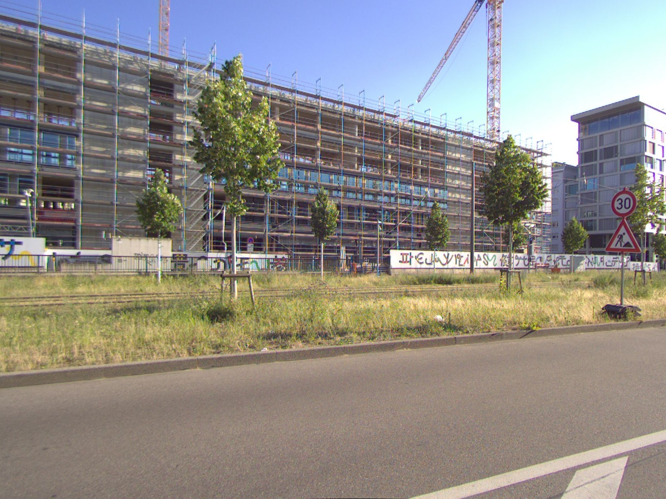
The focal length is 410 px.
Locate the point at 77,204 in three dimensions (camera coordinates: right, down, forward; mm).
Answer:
(-23019, -3866, 38765)

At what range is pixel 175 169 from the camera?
42.7 metres

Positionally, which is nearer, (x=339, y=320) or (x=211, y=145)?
(x=339, y=320)

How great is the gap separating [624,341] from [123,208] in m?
42.3

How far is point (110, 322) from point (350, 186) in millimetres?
45313

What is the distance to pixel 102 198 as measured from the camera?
125 ft

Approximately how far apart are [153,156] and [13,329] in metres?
43.6

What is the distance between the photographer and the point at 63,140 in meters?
38.2

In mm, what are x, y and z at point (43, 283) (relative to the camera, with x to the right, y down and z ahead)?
(-12799, 1474, 19123)

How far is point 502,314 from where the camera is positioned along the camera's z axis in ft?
28.6

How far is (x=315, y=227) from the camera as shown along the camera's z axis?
28.0m

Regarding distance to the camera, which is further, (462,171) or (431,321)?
(462,171)

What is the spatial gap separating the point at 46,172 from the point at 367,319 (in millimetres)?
39207

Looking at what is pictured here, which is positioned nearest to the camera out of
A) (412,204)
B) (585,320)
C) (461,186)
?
(585,320)

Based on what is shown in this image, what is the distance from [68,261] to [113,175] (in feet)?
29.8

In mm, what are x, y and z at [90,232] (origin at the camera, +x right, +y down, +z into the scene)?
(-22095, -1478, 39271)

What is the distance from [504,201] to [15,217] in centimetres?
3827

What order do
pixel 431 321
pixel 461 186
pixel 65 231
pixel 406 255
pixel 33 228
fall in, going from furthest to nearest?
1. pixel 461 186
2. pixel 406 255
3. pixel 65 231
4. pixel 33 228
5. pixel 431 321

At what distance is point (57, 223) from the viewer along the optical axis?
3790cm

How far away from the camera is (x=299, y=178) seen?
156ft

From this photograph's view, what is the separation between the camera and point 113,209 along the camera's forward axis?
40.1 meters

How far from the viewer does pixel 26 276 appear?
70.8ft

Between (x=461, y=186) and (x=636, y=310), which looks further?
(x=461, y=186)
